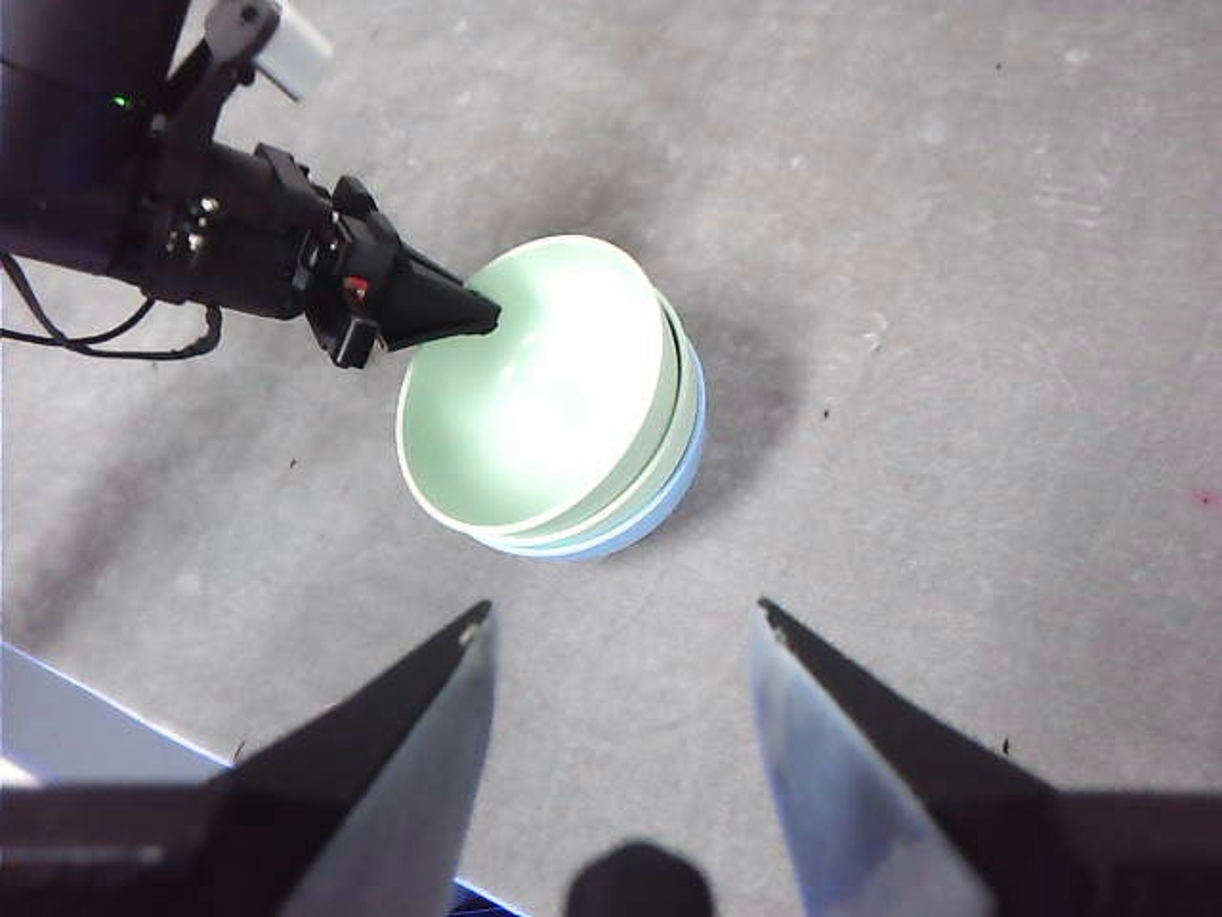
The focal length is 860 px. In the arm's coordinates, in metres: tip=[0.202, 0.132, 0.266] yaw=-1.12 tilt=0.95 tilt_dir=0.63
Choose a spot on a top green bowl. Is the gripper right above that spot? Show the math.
Top green bowl: at (531, 419)
Spot straight below the gripper: (781, 873)
Error right in the picture ≈ -0.098 m
Error up in the picture ≈ 0.195 m
Picture right, in the arm's axes = (cos(yaw), sin(yaw)) = (cos(-1.12), sin(-1.12)) = (0.436, -0.900)
Picture up, in the arm's axes = (-sin(yaw), cos(yaw)) = (0.900, 0.436)
Move = error right * picture right + error up * picture up = -0.098 * (0.436, -0.900) + 0.195 * (0.900, 0.436) = (0.133, 0.173) m
Goal = tip + move = (0.202, 0.132) + (0.133, 0.173) = (0.335, 0.305) m
Length of the move = sqrt(0.133^2 + 0.173^2) = 0.218 m
Lined up (within 0.02 m)? 0.218 >= 0.02, so no
